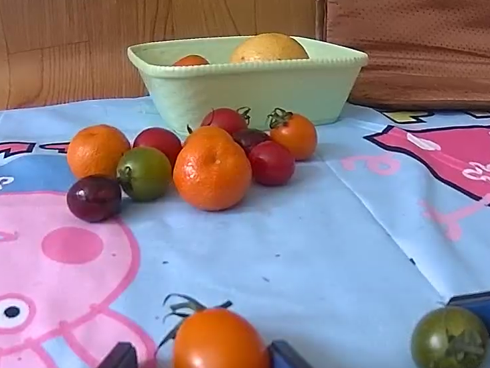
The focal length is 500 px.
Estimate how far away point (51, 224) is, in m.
0.254
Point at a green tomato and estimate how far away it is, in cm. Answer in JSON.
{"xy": [450, 339], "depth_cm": 14.6}
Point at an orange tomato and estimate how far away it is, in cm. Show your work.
Pixel: (290, 130)
Endpoints: (271, 113), (314, 149)
Apparent size = √((314 − 271)² + (149 − 113)²) = 56 px
True size ≈ 3.5 cm
Depth = focal length × true size / apparent size = 500 × 3.5 / 56 = 31.2 cm
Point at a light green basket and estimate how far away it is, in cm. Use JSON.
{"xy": [313, 88], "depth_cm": 34.6}
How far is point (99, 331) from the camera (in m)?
0.185
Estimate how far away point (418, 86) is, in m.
0.446
